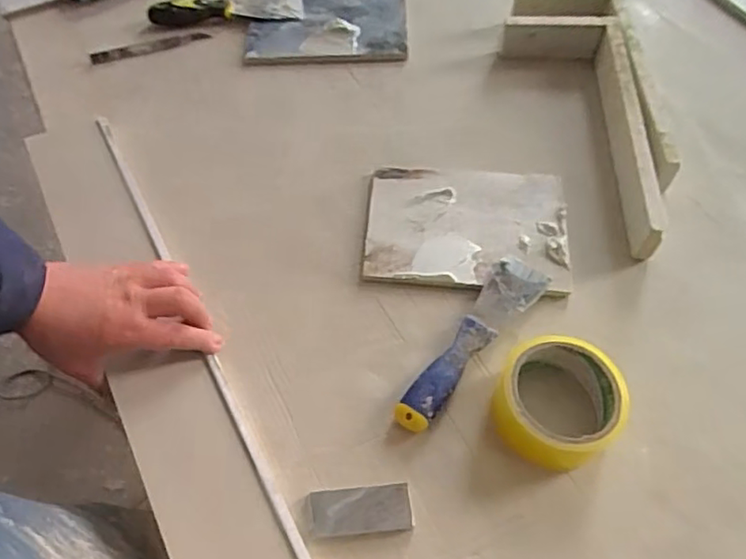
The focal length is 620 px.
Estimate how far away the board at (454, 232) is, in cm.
59.3
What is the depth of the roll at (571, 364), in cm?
47.9
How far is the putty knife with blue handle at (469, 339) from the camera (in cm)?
52.9
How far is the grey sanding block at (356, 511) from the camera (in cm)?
46.6
